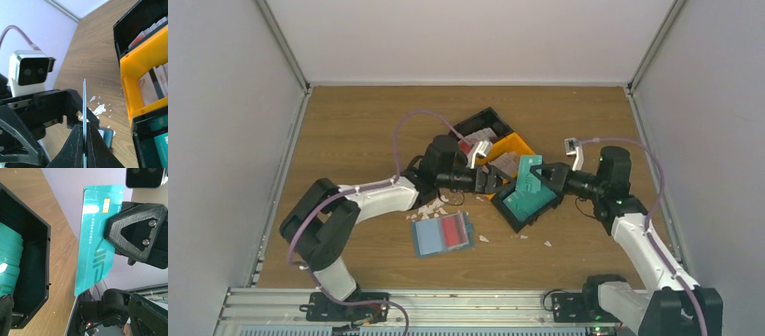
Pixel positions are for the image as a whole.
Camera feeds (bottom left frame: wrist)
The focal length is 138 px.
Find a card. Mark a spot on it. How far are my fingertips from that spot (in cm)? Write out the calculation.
Where the fingertips would meet: pixel (70, 302), depth ≈ 9.5 cm
Card: pixel (97, 238), depth ≈ 11.2 cm
Forward = object depth − fingertip depth = 11.2 − 9.5 = 1.7 cm
Right of the fingertips ≈ 2.3 cm
Down from the fingertips ≈ -4.7 cm
Straight-line distance = √(forward² + right² + down²) = √(1.7² + 2.3² + (-4.7)²) = 5.5 cm
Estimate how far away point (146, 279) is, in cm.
66.9
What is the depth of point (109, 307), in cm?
34.8
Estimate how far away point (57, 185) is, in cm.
53.7
